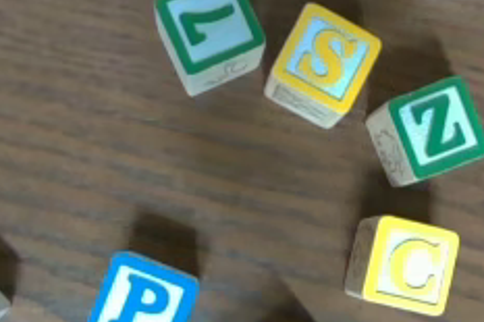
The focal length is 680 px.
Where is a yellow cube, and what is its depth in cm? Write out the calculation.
Pixel: (401, 260)
Edges: (392, 307), (411, 224)
Size in pixels = sqrt((411 - 392)**2 + (307 - 224)**2) = 85 px
Real size ~ 2.9 cm
Distance from the camera = focal length * real size / size in pixels = 680 * 2.9 / 85 = 23.2 cm
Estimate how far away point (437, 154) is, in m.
0.235
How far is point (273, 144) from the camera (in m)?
0.260
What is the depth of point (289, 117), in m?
0.260
